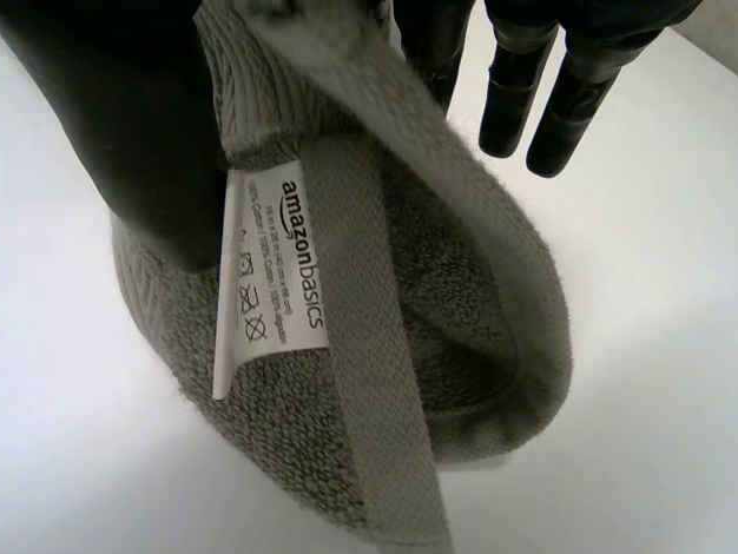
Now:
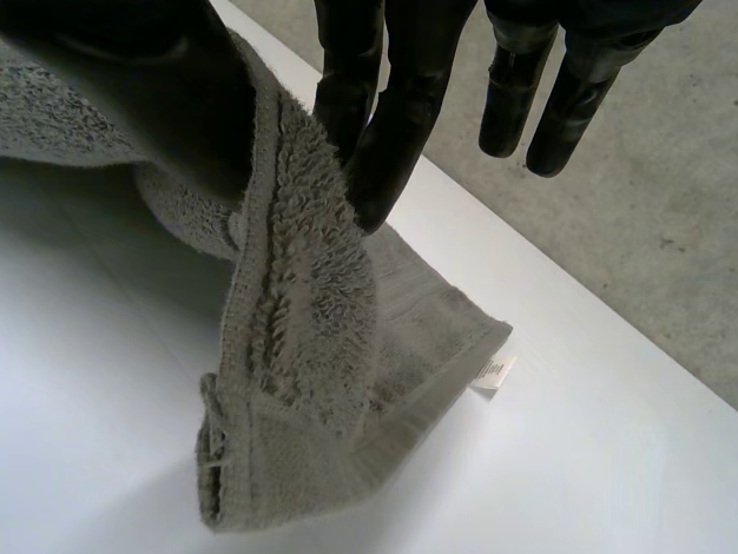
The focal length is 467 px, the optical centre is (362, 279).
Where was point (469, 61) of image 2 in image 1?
out of view
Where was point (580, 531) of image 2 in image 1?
out of view
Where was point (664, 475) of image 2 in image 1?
out of view
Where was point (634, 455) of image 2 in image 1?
out of view
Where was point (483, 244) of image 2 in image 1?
out of view
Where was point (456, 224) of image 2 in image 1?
out of view
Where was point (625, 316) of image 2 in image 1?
out of view
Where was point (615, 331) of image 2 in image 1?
out of view
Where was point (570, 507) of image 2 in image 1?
out of view
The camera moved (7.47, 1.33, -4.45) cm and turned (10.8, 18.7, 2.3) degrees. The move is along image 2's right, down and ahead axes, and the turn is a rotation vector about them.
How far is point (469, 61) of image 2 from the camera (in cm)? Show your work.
In image 1: out of view, so can't triangulate
Estimated depth ≈ 65.4 cm
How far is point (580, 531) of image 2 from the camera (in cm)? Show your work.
In image 1: out of view, so can't triangulate
Estimated depth ≈ 29.6 cm
